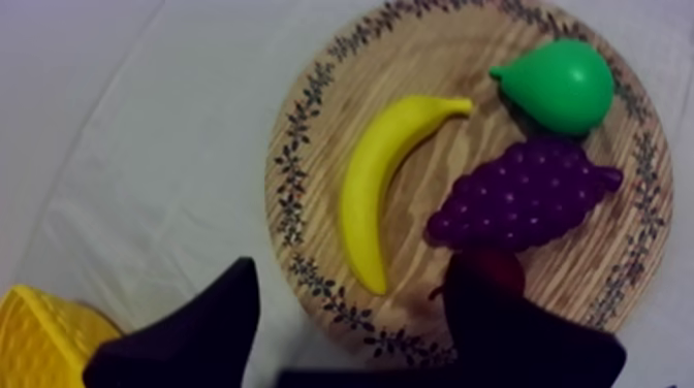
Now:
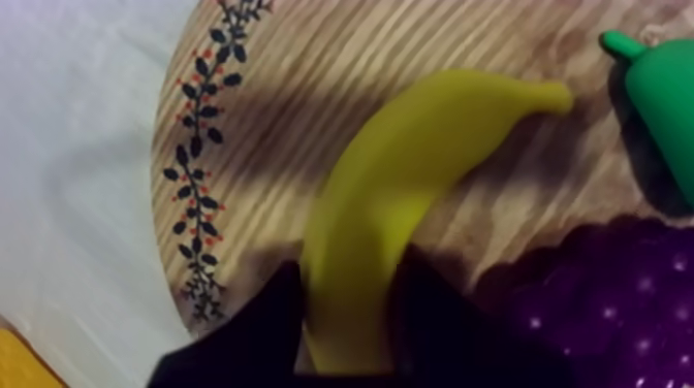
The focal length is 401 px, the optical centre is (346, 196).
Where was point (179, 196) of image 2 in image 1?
[282, 172]
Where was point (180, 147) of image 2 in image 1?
[285, 146]
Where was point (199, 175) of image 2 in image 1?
[296, 160]
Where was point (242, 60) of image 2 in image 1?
[320, 104]
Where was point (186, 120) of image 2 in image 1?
[290, 133]
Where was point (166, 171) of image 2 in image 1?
[276, 159]
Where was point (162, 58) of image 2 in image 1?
[274, 109]
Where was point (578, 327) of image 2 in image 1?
[488, 180]
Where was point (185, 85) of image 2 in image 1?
[290, 116]
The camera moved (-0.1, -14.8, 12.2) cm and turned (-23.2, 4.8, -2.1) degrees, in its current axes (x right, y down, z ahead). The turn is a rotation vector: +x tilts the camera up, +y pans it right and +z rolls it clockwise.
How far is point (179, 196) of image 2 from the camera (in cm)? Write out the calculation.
In image 1: (282, 172)
Lens distortion: too large to triangulate
Depth by eye ~ 16.2 cm
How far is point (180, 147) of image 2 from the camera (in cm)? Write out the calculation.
In image 1: (285, 146)
Lens distortion: too large to triangulate
Depth by eye ~ 15.8 cm
